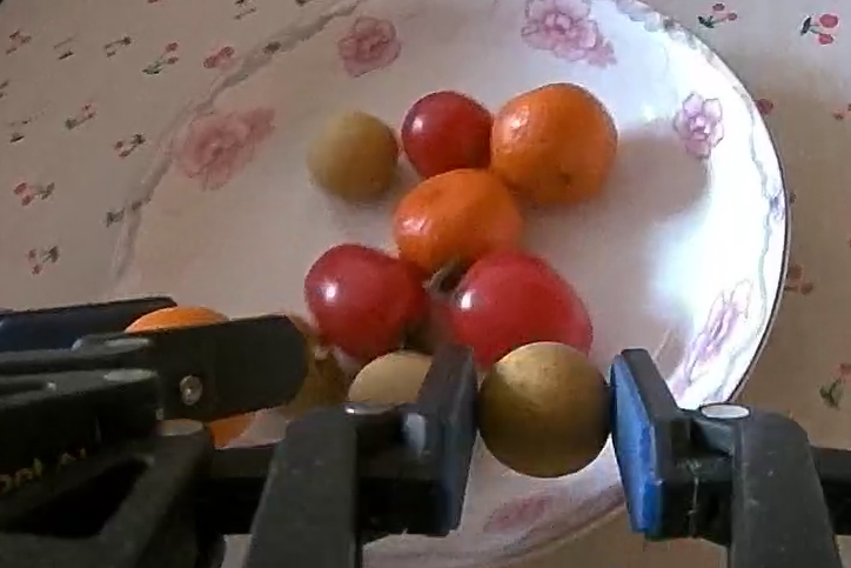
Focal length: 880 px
Were the photo printed and hung upside down on a wall, which of the brown fruit near (540, 401) or the tangerine near (553, 135) would be seen nearer the ceiling?

the brown fruit

Pulled directly away from the camera, would the brown fruit near (540, 401) lead the way ahead of the tangerine near (553, 135)?

no

